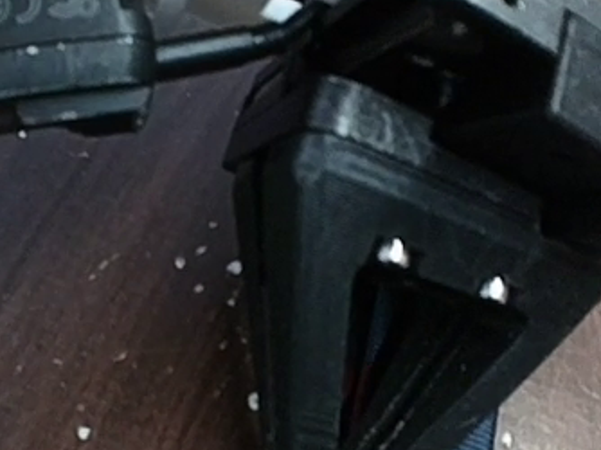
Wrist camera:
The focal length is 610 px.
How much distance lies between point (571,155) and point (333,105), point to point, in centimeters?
3.5 cm
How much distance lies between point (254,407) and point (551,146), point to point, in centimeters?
9.4 cm
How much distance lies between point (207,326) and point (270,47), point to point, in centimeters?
7.8 cm
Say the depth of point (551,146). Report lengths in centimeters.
8.0 cm
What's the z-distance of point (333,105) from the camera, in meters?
0.089 m
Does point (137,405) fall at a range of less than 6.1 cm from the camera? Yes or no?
No
